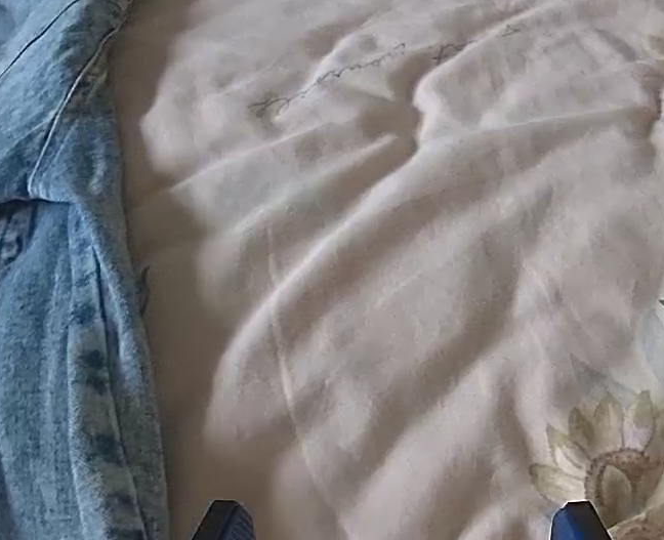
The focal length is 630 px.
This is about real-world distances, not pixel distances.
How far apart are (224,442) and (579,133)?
0.189 m

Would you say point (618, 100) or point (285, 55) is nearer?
point (618, 100)

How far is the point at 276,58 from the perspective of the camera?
31.5 centimetres

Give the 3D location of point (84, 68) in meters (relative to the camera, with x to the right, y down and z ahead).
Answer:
(-0.131, -0.108, 0.305)

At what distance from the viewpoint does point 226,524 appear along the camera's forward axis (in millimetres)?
105

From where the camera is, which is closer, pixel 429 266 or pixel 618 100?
pixel 429 266

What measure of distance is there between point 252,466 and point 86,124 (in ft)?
0.626

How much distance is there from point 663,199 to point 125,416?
0.702 feet

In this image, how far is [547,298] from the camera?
21.2 centimetres

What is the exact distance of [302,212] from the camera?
0.814 ft

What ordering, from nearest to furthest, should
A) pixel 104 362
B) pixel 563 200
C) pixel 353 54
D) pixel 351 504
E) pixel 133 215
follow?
pixel 351 504 → pixel 104 362 → pixel 563 200 → pixel 133 215 → pixel 353 54

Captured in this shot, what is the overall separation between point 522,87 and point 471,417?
161 millimetres

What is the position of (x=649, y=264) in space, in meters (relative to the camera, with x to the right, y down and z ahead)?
(0.115, -0.004, 0.212)

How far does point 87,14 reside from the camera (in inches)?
12.73

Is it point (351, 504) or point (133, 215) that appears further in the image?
point (133, 215)

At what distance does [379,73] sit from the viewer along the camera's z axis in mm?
295

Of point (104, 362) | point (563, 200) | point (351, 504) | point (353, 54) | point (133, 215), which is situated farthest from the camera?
point (353, 54)

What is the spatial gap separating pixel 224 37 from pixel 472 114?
0.151m

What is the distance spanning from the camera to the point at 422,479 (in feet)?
0.607

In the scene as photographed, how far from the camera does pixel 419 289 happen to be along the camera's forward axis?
0.221 meters

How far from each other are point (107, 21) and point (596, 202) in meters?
0.286

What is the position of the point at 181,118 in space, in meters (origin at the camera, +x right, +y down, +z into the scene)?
(-0.074, -0.075, 0.299)

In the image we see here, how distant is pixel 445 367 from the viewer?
20.5 cm
